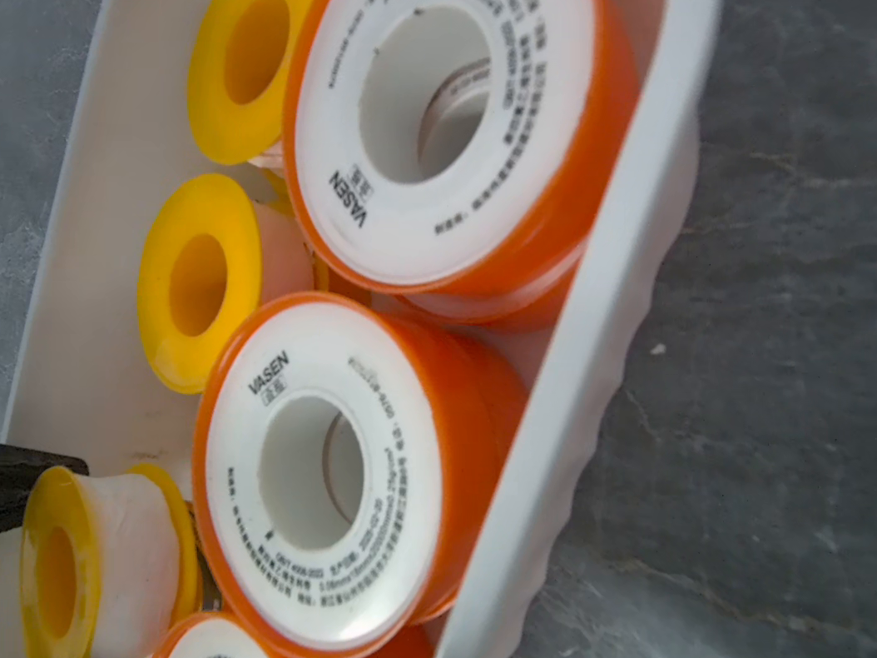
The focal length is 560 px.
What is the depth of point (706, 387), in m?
0.123
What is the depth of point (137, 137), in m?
0.168
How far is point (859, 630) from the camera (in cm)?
10.5
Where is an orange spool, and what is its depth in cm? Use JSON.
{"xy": [361, 411], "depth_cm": 11.1}
